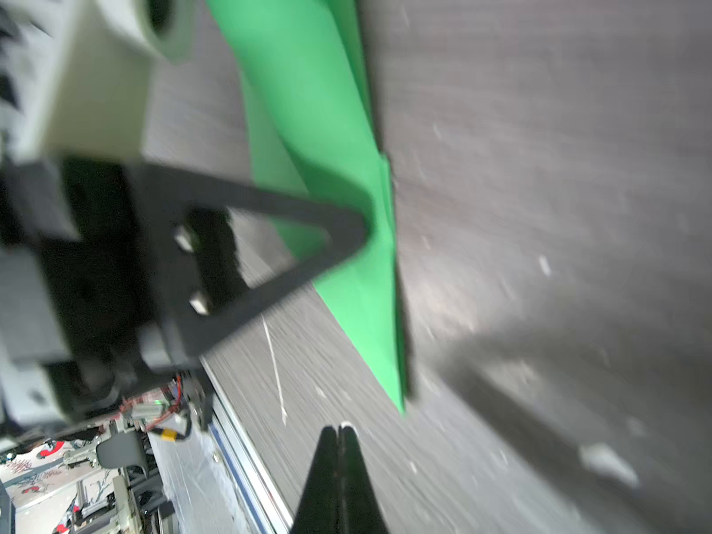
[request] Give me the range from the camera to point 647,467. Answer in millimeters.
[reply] 72 mm.
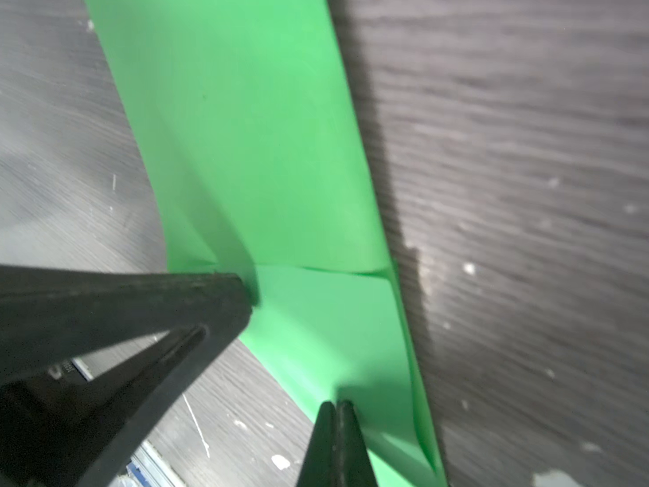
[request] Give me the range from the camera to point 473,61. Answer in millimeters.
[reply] 49 mm.
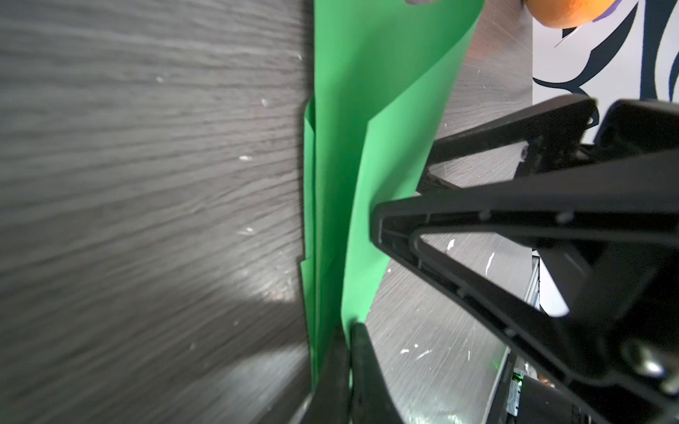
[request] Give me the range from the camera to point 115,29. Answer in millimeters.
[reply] 48 mm.
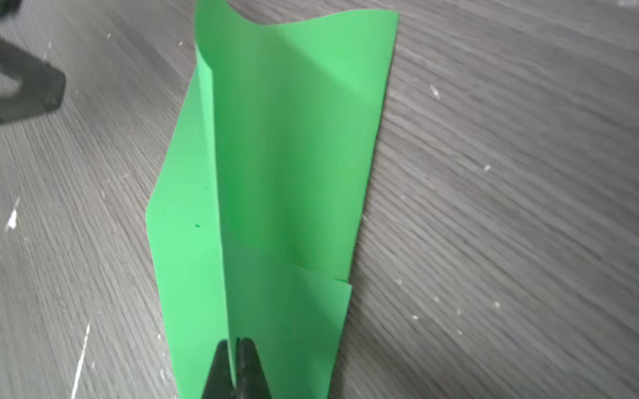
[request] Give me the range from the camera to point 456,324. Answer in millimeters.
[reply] 108 mm.
